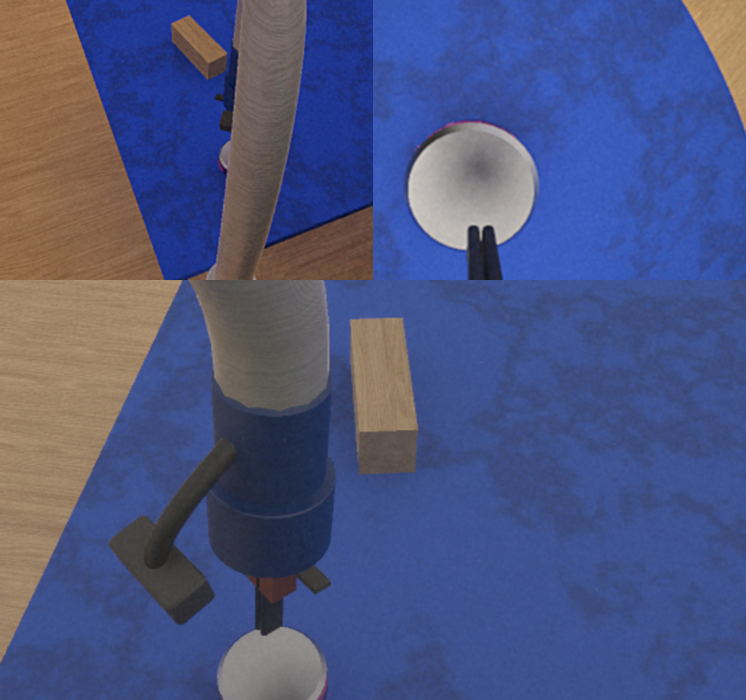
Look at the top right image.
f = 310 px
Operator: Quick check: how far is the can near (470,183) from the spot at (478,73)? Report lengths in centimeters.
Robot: roughly 7.6 centimeters
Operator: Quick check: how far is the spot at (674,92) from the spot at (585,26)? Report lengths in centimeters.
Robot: roughly 9.1 centimeters
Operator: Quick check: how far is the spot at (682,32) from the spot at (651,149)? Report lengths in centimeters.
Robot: roughly 10.1 centimeters
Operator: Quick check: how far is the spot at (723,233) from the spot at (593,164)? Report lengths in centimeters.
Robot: roughly 17.8 centimeters
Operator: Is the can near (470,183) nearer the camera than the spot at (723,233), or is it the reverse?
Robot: the can near (470,183)
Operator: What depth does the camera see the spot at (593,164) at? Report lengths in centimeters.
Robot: roughly 23.3 centimeters
